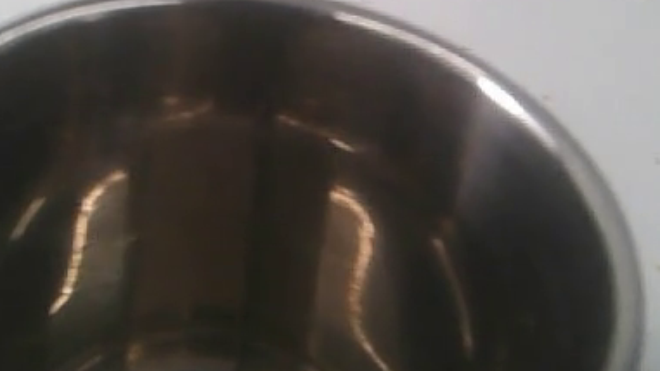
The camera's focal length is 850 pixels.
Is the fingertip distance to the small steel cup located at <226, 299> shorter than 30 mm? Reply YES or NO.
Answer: YES
